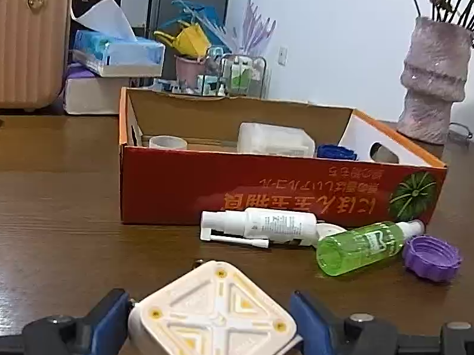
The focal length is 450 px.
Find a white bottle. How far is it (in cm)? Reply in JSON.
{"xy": [259, 225], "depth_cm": 36.3}
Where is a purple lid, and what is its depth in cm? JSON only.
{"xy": [431, 258], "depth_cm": 34.8}
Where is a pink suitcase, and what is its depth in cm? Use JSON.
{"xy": [6, 2], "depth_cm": 55.4}
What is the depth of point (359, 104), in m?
1.462
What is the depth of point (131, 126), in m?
0.460
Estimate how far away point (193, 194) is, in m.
0.375
